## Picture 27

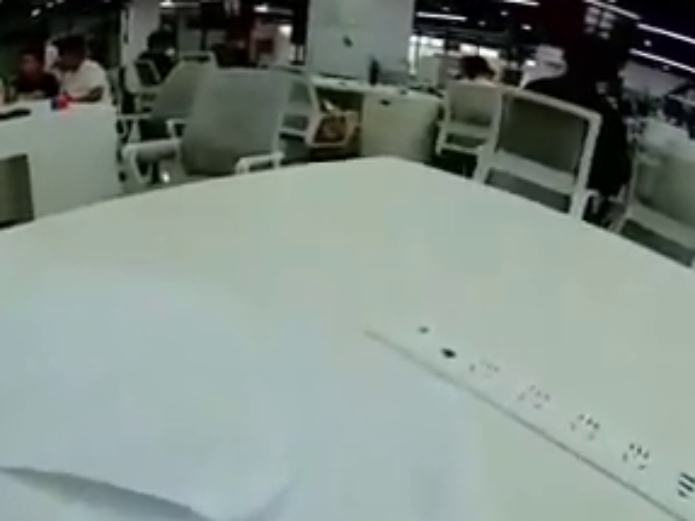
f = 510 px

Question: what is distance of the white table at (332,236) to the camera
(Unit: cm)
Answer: 57.8 cm

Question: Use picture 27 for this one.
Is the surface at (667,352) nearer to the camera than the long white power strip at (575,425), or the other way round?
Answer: the long white power strip at (575,425)

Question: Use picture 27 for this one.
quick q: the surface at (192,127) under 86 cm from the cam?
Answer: no

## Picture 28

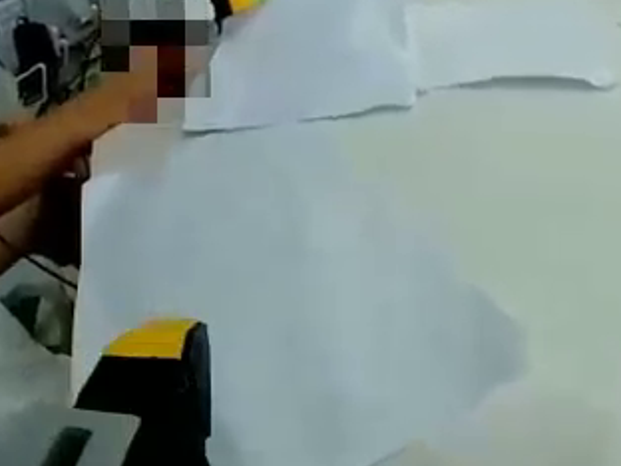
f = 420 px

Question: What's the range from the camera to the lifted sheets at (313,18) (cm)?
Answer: 38.1 cm

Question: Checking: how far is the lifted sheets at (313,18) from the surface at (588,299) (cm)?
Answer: 35.6 cm

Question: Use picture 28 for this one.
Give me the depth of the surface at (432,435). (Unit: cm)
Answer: 14.3 cm

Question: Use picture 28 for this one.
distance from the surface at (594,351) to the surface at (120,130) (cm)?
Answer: 46.2 cm

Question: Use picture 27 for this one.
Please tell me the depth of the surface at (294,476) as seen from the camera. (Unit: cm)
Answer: 24.1 cm

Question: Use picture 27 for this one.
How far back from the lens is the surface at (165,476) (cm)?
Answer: 22.8 cm

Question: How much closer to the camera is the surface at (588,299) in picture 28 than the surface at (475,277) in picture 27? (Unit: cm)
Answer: 36.2 cm

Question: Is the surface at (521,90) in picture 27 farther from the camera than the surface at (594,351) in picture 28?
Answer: yes

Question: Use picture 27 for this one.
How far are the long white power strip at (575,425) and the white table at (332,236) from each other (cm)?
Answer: 34.8 cm

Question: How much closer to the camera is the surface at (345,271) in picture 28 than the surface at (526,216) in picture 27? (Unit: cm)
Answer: 57.7 cm

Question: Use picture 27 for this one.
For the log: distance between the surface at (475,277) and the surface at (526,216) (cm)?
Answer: 32.6 cm

